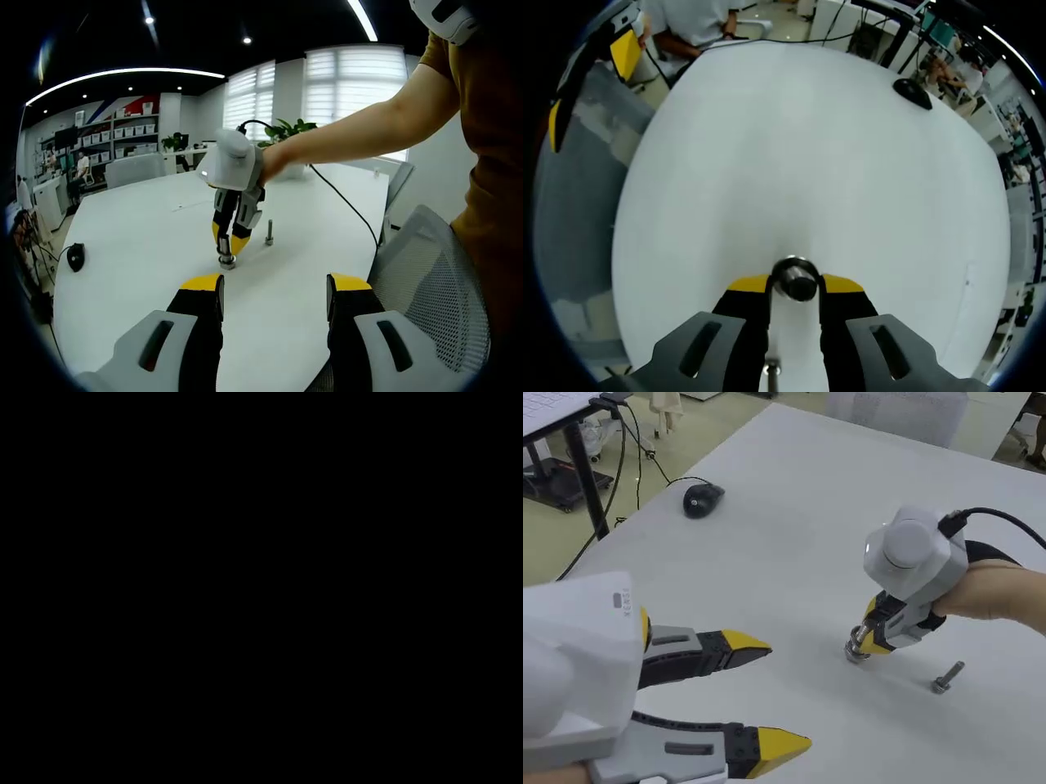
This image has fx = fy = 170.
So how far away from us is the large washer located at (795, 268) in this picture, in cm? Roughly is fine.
Approximately 11 centimetres.
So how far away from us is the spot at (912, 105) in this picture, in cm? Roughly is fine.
Approximately 25 centimetres.
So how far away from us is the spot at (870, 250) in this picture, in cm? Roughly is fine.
Approximately 17 centimetres.
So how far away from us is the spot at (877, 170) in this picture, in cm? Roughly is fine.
Approximately 19 centimetres.
